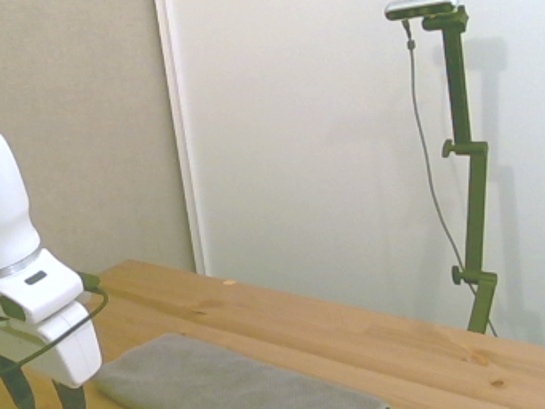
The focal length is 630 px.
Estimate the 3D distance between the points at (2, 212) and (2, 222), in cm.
0.9
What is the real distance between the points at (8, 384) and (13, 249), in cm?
20.7
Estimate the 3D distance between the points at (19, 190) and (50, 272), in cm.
8.6
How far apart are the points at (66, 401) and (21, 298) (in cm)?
13.6
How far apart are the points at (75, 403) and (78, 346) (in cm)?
9.7
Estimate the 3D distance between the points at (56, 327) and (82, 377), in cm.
5.8
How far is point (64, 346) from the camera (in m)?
0.58
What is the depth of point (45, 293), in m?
0.58
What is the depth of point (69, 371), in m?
0.59
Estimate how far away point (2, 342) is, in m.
0.66
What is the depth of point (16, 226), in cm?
59.5
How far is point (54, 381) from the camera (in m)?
0.64
